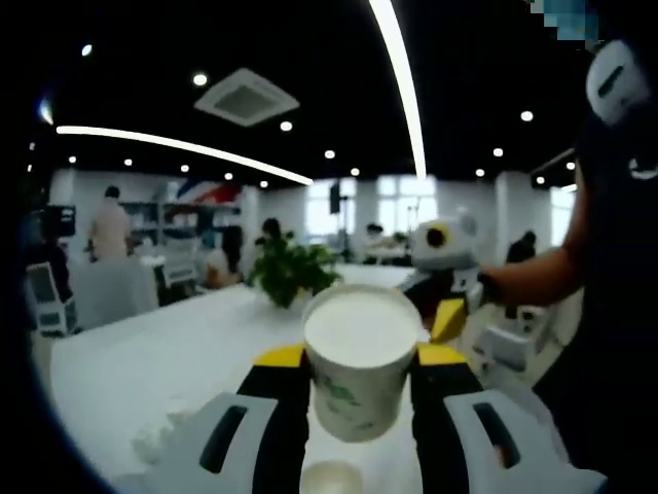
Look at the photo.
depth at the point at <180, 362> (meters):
0.4
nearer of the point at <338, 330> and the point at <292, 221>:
point at <338, 330>
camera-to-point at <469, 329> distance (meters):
2.2
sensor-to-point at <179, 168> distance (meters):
3.9
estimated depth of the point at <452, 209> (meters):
5.0
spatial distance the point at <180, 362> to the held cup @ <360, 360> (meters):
0.7
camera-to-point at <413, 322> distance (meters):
0.1
